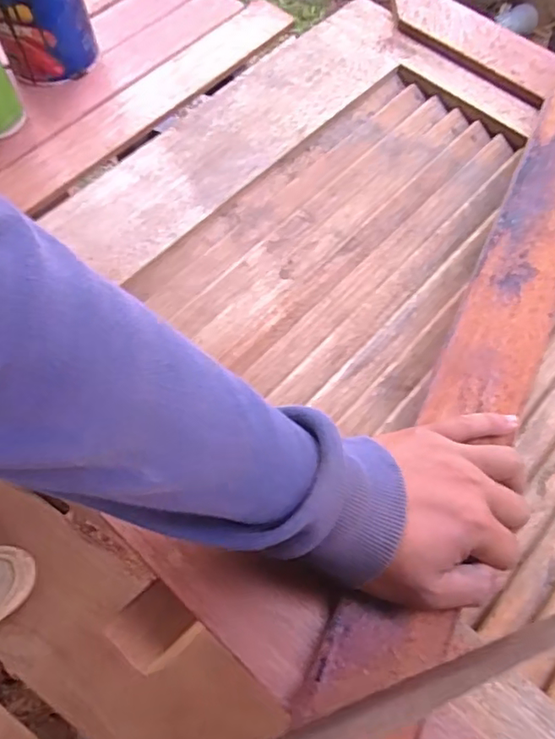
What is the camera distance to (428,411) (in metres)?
0.369

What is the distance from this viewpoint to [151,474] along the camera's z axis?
0.231m

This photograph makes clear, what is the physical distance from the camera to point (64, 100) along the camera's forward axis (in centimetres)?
70.3

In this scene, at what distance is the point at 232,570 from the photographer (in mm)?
348

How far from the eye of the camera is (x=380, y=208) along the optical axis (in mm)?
490

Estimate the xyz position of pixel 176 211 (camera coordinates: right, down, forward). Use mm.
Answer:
(-86, -135, 486)

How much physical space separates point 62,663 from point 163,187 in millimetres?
662

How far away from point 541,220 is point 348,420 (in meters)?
0.223

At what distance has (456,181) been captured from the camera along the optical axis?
1.650ft

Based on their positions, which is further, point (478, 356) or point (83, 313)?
point (478, 356)

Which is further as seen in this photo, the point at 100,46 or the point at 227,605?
the point at 100,46

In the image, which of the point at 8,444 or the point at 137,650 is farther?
the point at 137,650

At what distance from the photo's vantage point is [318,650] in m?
0.320

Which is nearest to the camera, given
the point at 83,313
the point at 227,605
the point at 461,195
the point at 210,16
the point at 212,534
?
the point at 83,313

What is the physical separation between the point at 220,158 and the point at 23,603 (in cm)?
67.2

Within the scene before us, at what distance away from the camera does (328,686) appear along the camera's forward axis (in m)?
0.305

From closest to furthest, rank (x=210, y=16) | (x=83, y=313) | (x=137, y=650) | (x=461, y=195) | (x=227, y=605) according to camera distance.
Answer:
(x=83, y=313), (x=227, y=605), (x=137, y=650), (x=461, y=195), (x=210, y=16)

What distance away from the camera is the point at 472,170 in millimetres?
508

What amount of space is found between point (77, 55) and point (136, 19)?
13.0 cm

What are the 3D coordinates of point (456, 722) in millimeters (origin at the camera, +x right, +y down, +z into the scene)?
(99, 195, 308)

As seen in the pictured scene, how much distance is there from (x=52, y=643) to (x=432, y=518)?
0.694 meters

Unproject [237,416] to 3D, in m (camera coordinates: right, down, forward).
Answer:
(-0.018, 0.021, 0.256)

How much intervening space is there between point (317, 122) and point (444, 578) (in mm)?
414
